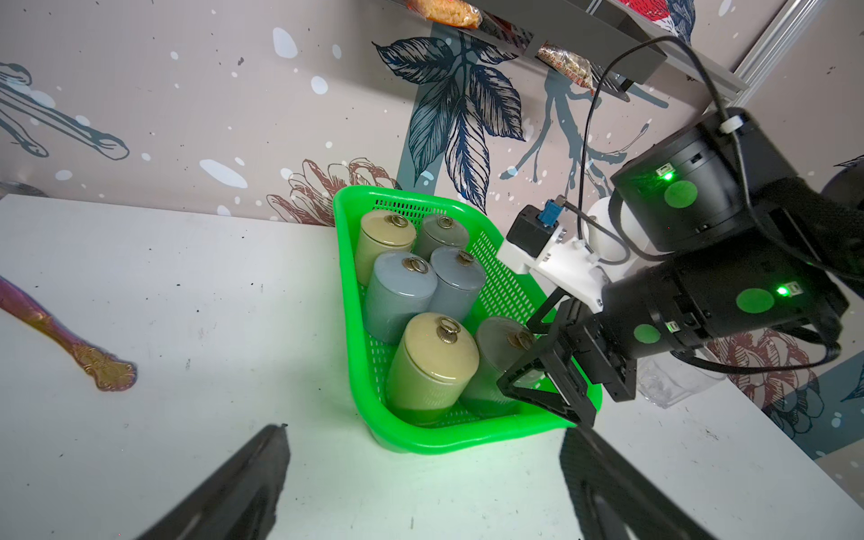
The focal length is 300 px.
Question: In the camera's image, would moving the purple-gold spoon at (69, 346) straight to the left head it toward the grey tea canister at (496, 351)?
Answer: no

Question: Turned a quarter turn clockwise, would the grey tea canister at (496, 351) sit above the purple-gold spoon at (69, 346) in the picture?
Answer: no

